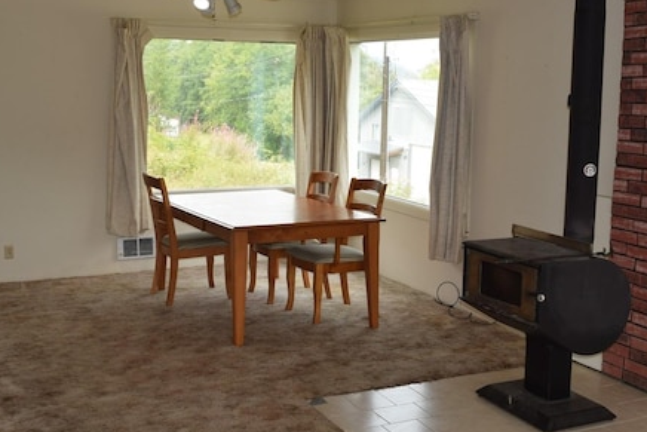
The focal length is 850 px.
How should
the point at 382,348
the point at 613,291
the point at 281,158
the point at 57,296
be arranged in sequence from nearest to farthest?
the point at 613,291, the point at 382,348, the point at 57,296, the point at 281,158

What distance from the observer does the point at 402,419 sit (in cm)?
372

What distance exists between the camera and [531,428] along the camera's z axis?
142 inches

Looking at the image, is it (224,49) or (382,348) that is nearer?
(382,348)

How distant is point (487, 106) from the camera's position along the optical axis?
5.23 meters

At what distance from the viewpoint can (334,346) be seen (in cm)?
473

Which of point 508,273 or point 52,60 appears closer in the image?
point 508,273

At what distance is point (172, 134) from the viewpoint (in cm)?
673

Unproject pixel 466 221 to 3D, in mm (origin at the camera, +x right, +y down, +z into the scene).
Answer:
(915, 38, 5424)

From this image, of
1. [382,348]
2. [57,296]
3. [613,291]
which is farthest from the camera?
[57,296]

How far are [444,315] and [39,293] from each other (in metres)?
2.75

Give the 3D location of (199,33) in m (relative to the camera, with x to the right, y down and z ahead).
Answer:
(-0.96, -1.41, 6.61)

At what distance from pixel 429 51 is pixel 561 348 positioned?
9.63ft

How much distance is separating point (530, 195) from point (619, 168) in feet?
2.63

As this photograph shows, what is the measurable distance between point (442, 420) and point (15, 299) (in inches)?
129

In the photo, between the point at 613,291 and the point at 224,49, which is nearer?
the point at 613,291

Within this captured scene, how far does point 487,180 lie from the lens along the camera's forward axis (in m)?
5.25

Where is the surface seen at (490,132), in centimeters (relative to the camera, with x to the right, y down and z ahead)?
(103, -51, 521)

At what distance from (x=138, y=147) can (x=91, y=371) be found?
241 cm

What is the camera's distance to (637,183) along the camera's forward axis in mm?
4044

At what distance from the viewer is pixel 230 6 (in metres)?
4.80

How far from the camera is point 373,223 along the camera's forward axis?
4.99m

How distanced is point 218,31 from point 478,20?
228cm
